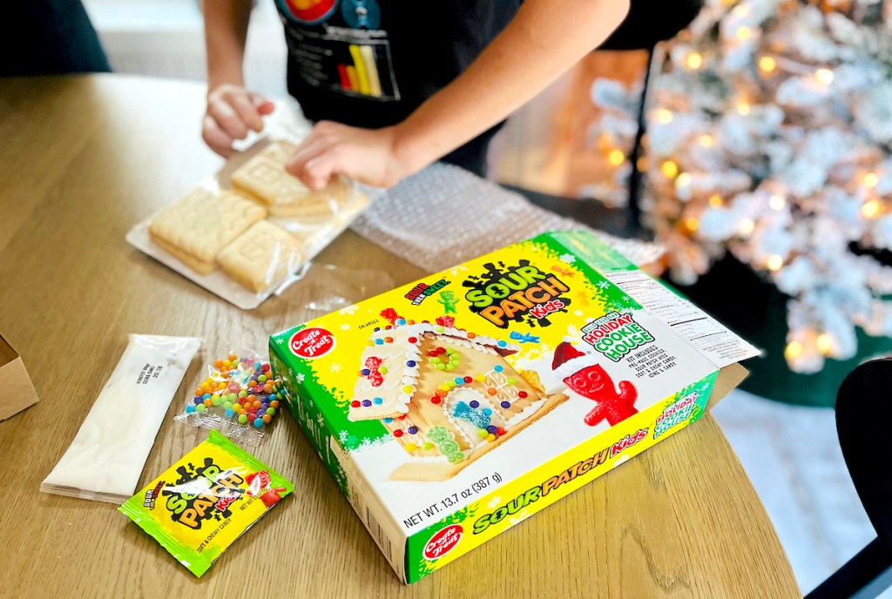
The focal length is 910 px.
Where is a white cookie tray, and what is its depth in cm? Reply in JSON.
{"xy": [295, 225], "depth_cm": 68.6}
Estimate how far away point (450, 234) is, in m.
0.705
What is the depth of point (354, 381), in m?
0.509
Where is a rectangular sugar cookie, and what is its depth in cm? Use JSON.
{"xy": [286, 185], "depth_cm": 69.9}
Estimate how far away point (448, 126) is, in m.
0.682
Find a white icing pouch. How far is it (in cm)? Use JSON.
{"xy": [124, 420], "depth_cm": 54.6}
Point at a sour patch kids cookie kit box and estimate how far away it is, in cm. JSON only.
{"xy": [495, 389], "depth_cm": 50.8}
